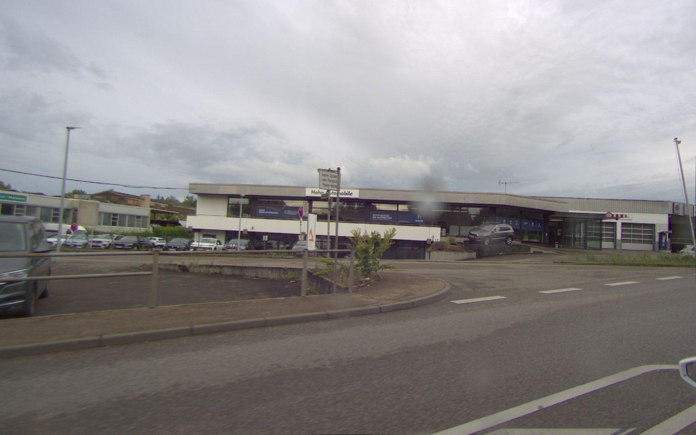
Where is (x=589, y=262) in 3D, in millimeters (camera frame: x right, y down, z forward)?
(10633, 1819, 15900)

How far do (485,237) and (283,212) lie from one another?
19693 millimetres

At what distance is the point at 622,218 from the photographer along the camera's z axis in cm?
4138

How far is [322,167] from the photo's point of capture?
11671 mm

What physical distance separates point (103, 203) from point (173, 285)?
2423 inches

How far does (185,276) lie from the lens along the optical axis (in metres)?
12.3

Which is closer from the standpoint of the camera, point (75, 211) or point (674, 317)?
point (674, 317)

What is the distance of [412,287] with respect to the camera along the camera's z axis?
7.87 meters

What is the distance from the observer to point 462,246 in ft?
98.5

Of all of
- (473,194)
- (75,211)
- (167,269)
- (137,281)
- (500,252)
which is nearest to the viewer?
(137,281)

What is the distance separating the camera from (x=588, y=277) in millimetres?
10825

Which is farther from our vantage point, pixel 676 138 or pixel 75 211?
pixel 75 211

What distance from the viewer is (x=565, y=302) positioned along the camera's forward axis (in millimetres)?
6979

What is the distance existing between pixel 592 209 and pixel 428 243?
24.4m

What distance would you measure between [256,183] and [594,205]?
38581mm

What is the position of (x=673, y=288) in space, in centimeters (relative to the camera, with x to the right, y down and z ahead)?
(803, 163, 888)

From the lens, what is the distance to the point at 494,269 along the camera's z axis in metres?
13.3

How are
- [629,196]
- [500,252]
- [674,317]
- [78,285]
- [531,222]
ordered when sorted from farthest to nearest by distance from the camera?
1. [629,196]
2. [531,222]
3. [500,252]
4. [78,285]
5. [674,317]

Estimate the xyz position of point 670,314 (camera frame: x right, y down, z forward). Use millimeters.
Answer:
(5511, 1570, 6154)

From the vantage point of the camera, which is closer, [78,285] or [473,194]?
[78,285]

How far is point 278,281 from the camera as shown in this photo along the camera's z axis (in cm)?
1153

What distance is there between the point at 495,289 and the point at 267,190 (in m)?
29.9

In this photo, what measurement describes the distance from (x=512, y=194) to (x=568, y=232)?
9183 mm
